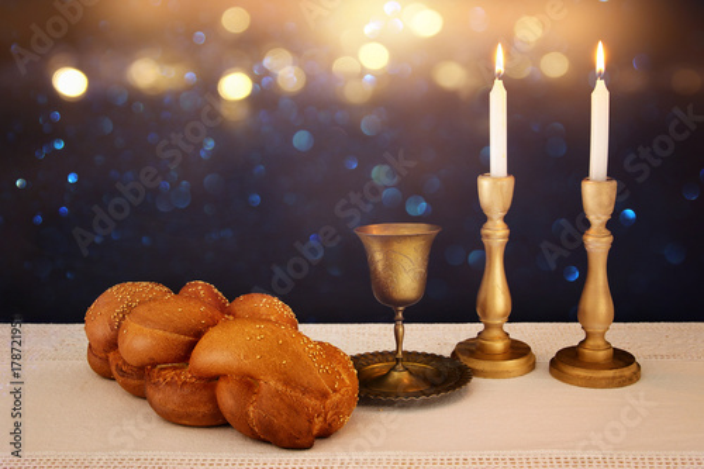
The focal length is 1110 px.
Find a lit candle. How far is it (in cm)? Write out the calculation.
Location: (599, 124)
Edges: (597, 179), (600, 41)
Apparent span = sqrt((600 - 597)**2 + (179 - 41)**2) = 138 px
Actual span ~ 12.6 cm
Distance from the camera = focal length * actual span / apparent span = 1110 * 12.6 / 138 = 101.3 cm
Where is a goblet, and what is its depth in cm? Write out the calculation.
Location: (400, 293)
Edges: (394, 223), (407, 396)
Apparent span = sqrt((407 - 394)**2 + (396 - 223)**2) = 173 px
Actual span ~ 15.4 cm
Distance from the camera = focal length * actual span / apparent span = 1110 * 15.4 / 173 = 98.8 cm
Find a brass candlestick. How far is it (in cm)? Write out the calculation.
Location: (596, 304)
Edges: (594, 386), (599, 182)
Apparent span = sqrt((599 - 594)**2 + (386 - 182)**2) = 204 px
Actual span ~ 19.0 cm
Distance from the camera = focal length * actual span / apparent span = 1110 * 19.0 / 204 = 103.4 cm
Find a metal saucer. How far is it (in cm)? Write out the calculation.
Location: (420, 371)
Edges: (358, 375), (470, 376)
Apparent span = sqrt((470 - 358)**2 + (376 - 375)**2) = 112 px
Actual span ~ 10.4 cm
Distance from the camera = focal length * actual span / apparent span = 1110 * 10.4 / 112 = 103.1 cm
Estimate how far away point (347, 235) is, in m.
1.265
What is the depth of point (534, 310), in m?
1.272
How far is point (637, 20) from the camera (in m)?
1.204
